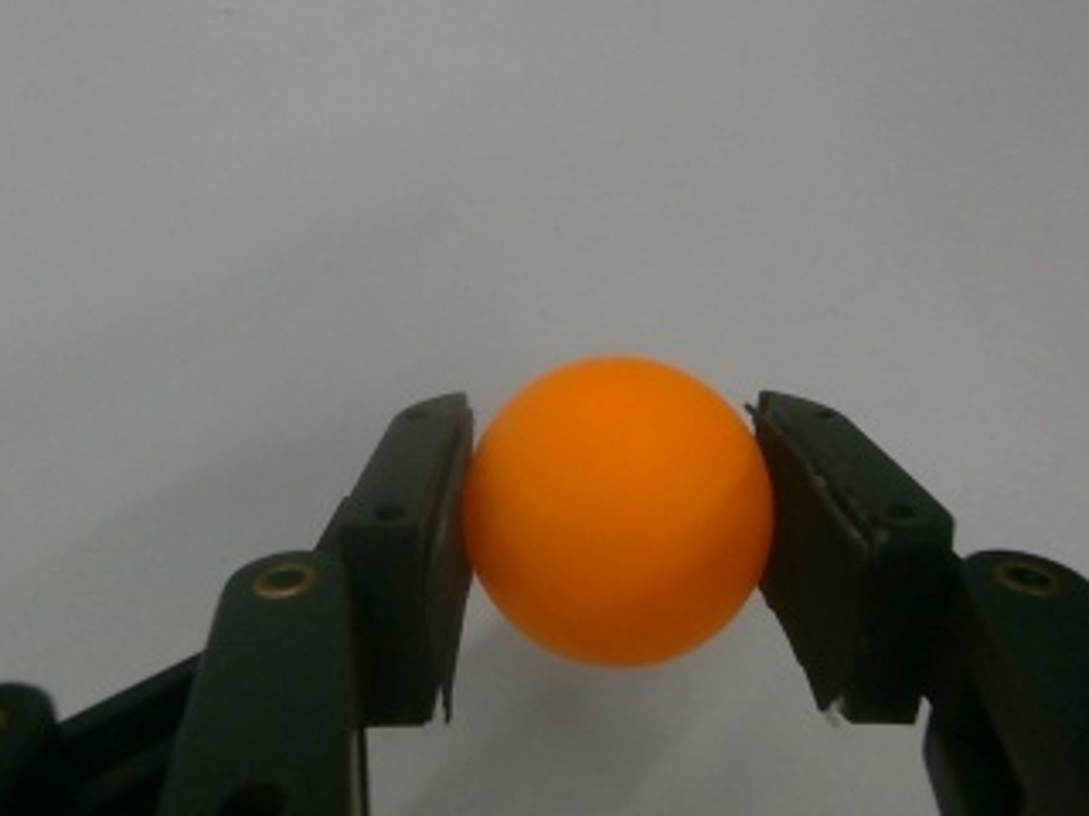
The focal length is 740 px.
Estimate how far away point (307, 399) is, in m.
0.17
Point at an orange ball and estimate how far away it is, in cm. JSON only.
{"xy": [617, 487], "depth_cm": 7.3}
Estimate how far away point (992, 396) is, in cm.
19.6
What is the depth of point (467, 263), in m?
0.19
